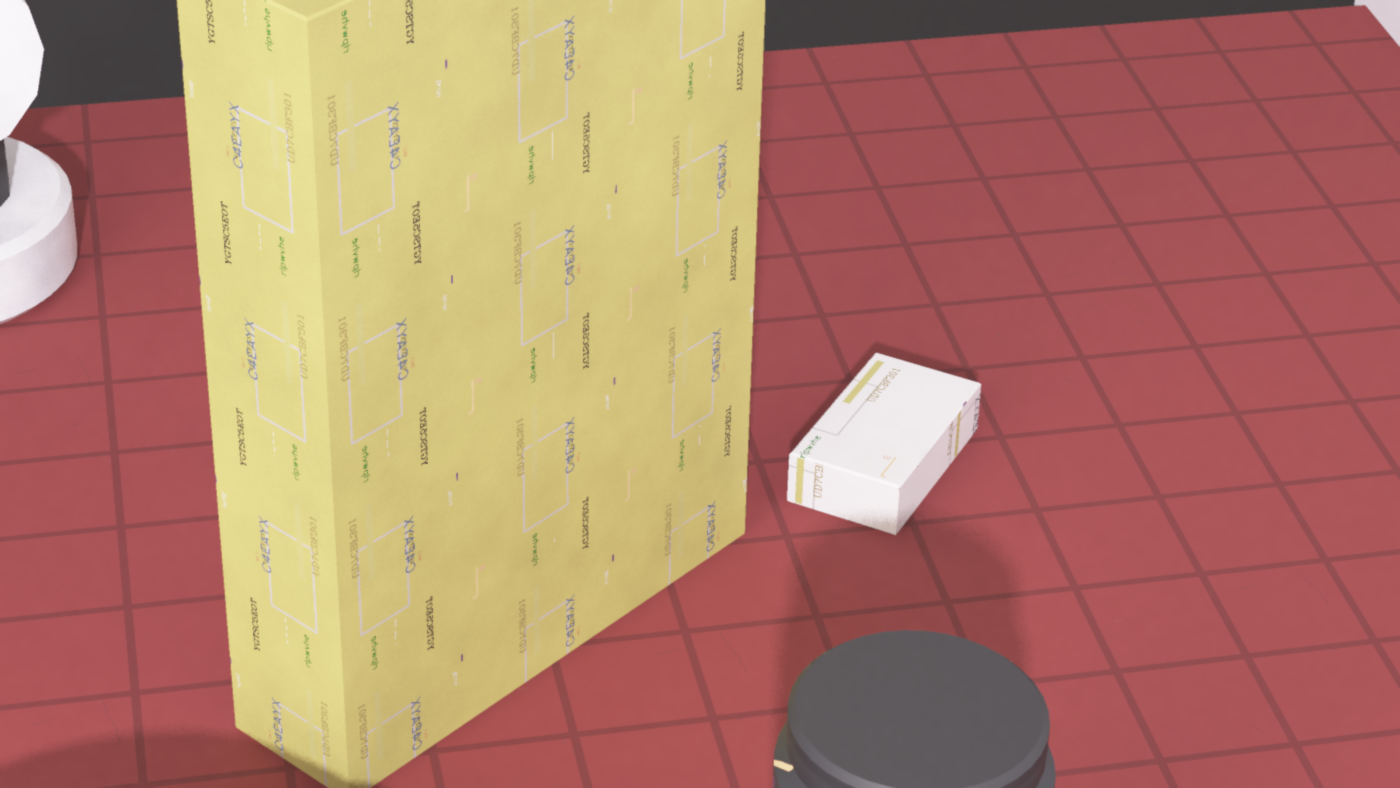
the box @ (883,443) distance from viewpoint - 1.137 m
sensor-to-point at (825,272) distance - 1.276 m
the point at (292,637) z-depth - 0.982 m
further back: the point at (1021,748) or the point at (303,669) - the point at (303,669)
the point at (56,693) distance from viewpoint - 1.044 m
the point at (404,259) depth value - 0.914 m
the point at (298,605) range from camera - 0.972 m
